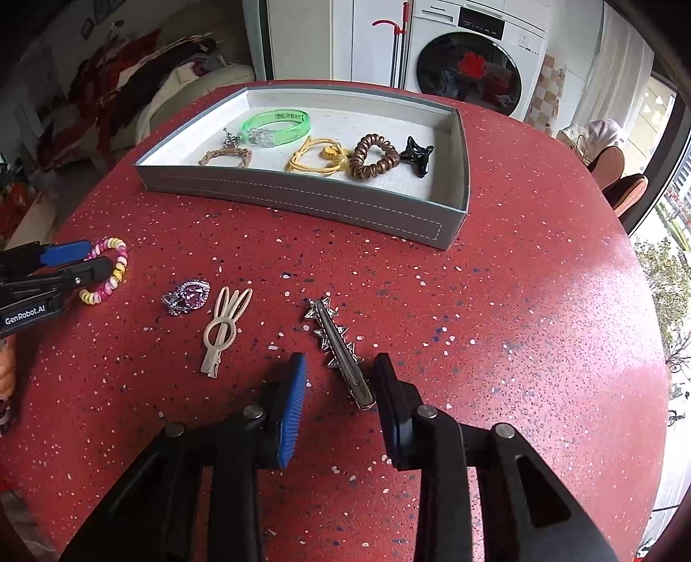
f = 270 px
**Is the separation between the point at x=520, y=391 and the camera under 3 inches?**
nope

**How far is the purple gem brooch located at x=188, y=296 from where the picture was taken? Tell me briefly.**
The purple gem brooch located at x=188, y=296 sits about 5 inches away.

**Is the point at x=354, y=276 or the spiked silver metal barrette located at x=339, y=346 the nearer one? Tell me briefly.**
The spiked silver metal barrette located at x=339, y=346.

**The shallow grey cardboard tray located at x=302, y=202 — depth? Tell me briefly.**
7 inches from the camera.

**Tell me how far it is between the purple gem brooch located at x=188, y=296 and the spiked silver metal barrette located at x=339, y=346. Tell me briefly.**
Straight line: 4 inches.

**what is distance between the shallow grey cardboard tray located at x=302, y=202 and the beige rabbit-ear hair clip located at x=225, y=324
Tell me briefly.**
approx 4 inches

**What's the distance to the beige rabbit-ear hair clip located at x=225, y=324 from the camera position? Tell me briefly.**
About 5 inches.

